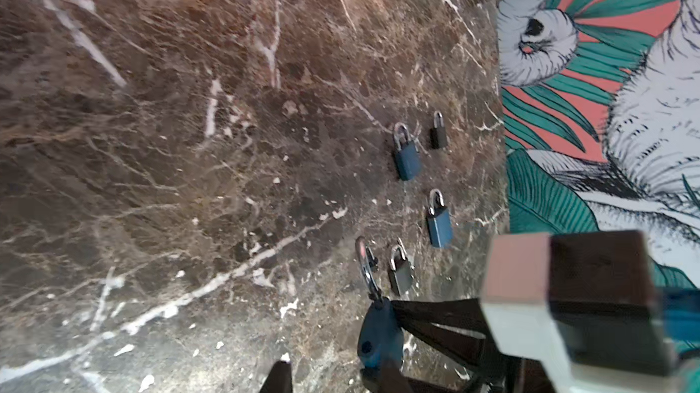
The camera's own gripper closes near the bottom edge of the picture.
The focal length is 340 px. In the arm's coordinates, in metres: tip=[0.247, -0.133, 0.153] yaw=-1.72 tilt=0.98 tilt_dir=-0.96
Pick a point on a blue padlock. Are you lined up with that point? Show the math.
Blue padlock: pixel (439, 221)
Spot straight below the gripper: (138, 308)
Offset right in the image ≈ 0.354 m
Offset up in the image ≈ 0.055 m
Image right, in the arm's axes = (cos(yaw), sin(yaw)) = (cos(-1.72), sin(-1.72)) = (-0.149, -0.989)
Image up, in the arm's axes = (-sin(yaw), cos(yaw)) = (0.989, -0.149)
Move = offset right * image right + offset up * image up = 0.354 * (-0.149, -0.989) + 0.055 * (0.989, -0.149) = (0.002, -0.358) m
Target = tip + move = (0.247, -0.133) + (0.002, -0.358) = (0.249, -0.491) m
Distance to move = sqrt(0.002^2 + (-0.358)^2) = 0.358 m
Lined up (within 0.02 m)? 0.358 >= 0.02, so no
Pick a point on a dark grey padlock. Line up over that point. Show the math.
Dark grey padlock: pixel (399, 271)
Spot straight below the gripper: (138, 308)
Offset right in the image ≈ 0.259 m
Offset up in the image ≈ 0.001 m
Image right, in the arm's axes = (cos(yaw), sin(yaw)) = (cos(-1.72), sin(-1.72)) = (-0.149, -0.989)
Image up, in the arm's axes = (-sin(yaw), cos(yaw)) = (0.989, -0.149)
Move = offset right * image right + offset up * image up = 0.259 * (-0.149, -0.989) + 0.001 * (0.989, -0.149) = (-0.038, -0.256) m
Target = tip + move = (0.247, -0.133) + (-0.038, -0.256) = (0.209, -0.389) m
Distance to move = sqrt((-0.038)^2 + (-0.256)^2) = 0.259 m
Lined up already (within 0.02 m)? 0.259 >= 0.02, so no
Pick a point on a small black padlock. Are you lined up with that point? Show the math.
Small black padlock: pixel (439, 139)
Spot straight below the gripper: (138, 308)
Offset right in the image ≈ 0.367 m
Offset up in the image ≈ 0.162 m
Image right, in the arm's axes = (cos(yaw), sin(yaw)) = (cos(-1.72), sin(-1.72)) = (-0.149, -0.989)
Image up, in the arm's axes = (-sin(yaw), cos(yaw)) = (0.989, -0.149)
Move = offset right * image right + offset up * image up = 0.367 * (-0.149, -0.989) + 0.162 * (0.989, -0.149) = (0.106, -0.387) m
Target = tip + move = (0.247, -0.133) + (0.106, -0.387) = (0.353, -0.520) m
Distance to move = sqrt(0.106^2 + (-0.387)^2) = 0.401 m
Lined up (within 0.02 m)? 0.401 >= 0.02, so no
